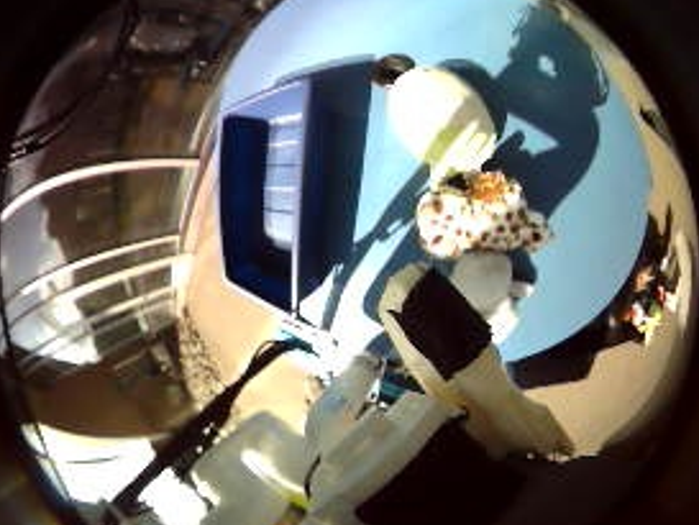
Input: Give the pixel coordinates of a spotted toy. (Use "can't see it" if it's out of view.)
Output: (477, 216)
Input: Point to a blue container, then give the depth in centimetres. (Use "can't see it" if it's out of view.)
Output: (265, 198), 41.4 cm
